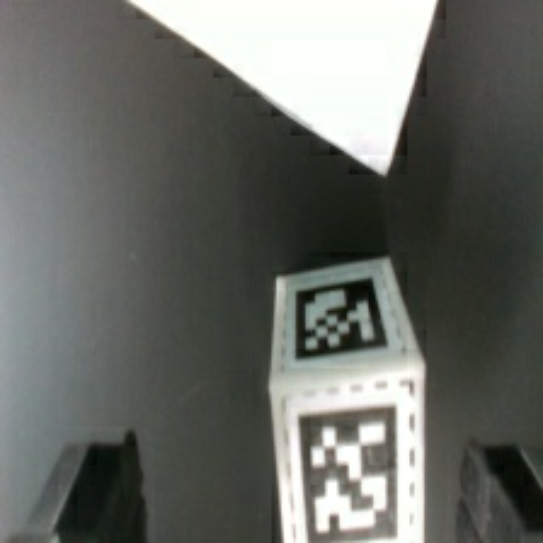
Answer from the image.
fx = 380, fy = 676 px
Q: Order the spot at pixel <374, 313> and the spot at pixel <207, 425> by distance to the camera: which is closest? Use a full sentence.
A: The nearer to the camera, of the spot at pixel <374, 313> and the spot at pixel <207, 425>, is the spot at pixel <374, 313>.
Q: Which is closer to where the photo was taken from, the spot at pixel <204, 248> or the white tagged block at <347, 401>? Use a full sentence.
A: Of the spot at pixel <204, 248> and the white tagged block at <347, 401>, the shallower in depth is the white tagged block at <347, 401>.
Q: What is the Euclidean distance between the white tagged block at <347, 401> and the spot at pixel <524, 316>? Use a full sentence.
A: The white tagged block at <347, 401> and the spot at pixel <524, 316> are 6cm apart.
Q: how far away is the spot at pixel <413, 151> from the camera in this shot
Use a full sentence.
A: The distance between the lens and the spot at pixel <413, 151> is 10cm.
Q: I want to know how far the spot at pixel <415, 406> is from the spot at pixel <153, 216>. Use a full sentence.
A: Measured in 3D, the distance from the spot at pixel <415, 406> to the spot at pixel <153, 216> is 7cm.
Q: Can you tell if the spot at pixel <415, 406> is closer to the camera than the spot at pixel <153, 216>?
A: Yes.
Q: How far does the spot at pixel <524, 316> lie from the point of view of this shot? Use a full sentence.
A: Measured from the camera, the spot at pixel <524, 316> is 10cm away.
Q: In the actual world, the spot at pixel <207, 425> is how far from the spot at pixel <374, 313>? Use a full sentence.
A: The spot at pixel <374, 313> lies at a distance from the spot at pixel <207, 425> of about 6cm.
